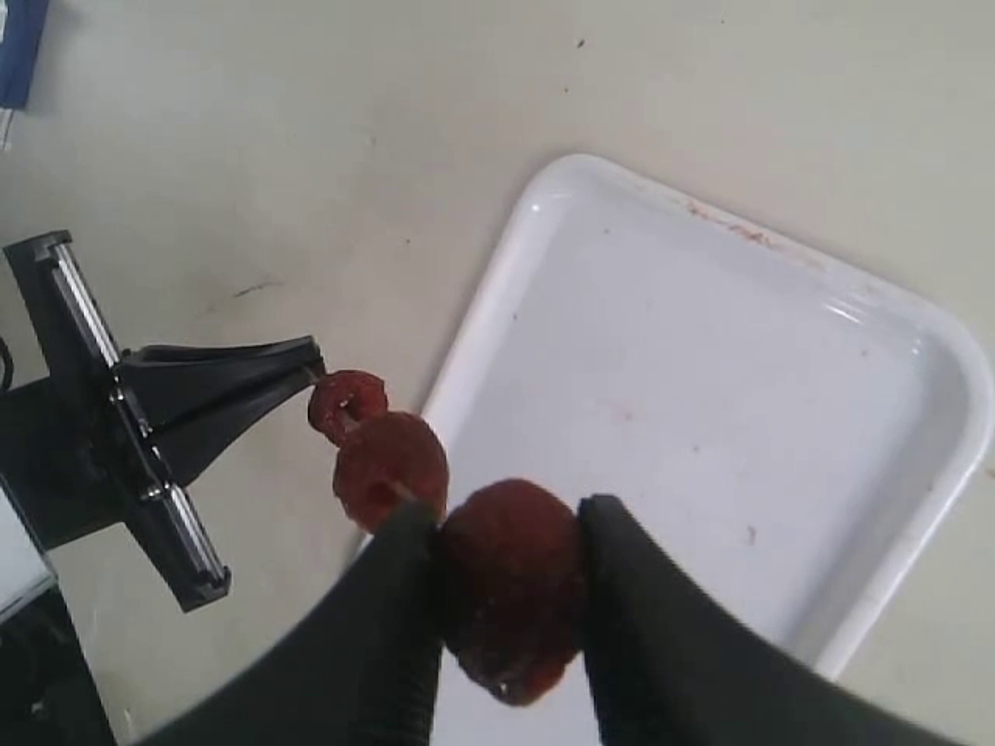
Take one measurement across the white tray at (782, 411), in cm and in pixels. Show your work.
Actual span ≈ 19.2 cm
Opposite edges: (473, 304), (942, 517)
Span in pixels = √((942 - 473)² + (517 - 304)²) = 515 px
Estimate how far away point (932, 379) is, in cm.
21.3
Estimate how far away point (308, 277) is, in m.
0.456
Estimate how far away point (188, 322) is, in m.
0.566
